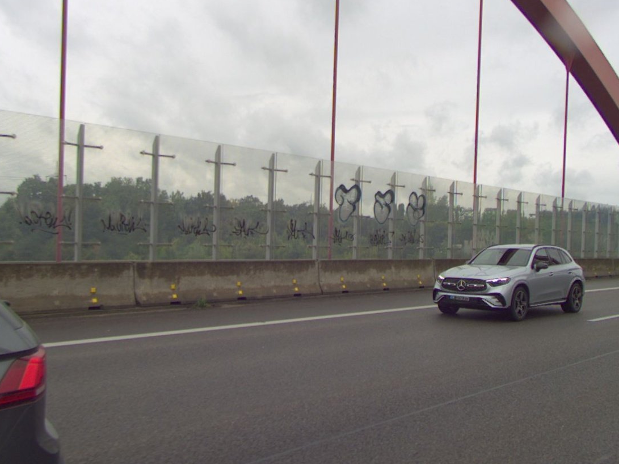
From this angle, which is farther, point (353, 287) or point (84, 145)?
point (353, 287)

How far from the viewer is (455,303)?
12855mm

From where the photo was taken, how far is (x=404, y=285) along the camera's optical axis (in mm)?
19540

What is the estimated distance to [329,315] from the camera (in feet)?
40.2

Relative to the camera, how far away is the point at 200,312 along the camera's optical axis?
12.3 meters

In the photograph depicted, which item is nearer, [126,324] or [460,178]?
[126,324]

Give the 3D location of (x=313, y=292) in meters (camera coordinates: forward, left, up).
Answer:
(16.53, -0.11, -1.71)

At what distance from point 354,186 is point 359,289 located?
3.69m

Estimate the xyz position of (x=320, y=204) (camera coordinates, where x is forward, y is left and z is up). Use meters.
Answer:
(18.61, -0.34, 0.87)

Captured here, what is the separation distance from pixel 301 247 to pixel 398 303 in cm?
6443

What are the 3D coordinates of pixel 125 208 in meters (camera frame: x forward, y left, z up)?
(13.77, 4.58, 0.57)

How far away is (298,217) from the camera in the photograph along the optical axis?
18040 millimetres

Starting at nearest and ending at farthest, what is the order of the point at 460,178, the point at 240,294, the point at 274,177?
1. the point at 240,294
2. the point at 274,177
3. the point at 460,178

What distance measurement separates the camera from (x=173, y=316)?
456 inches

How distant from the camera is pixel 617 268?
3326 centimetres

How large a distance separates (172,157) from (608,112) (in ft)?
115

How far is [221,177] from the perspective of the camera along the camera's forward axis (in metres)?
15.9

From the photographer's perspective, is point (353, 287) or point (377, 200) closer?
point (353, 287)

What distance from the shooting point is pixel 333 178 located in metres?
18.7

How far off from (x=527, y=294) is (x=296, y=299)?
19.4ft

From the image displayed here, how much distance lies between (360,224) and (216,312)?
28.5 feet

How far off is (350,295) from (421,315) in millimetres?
4844

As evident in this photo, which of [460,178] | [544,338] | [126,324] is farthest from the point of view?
[460,178]
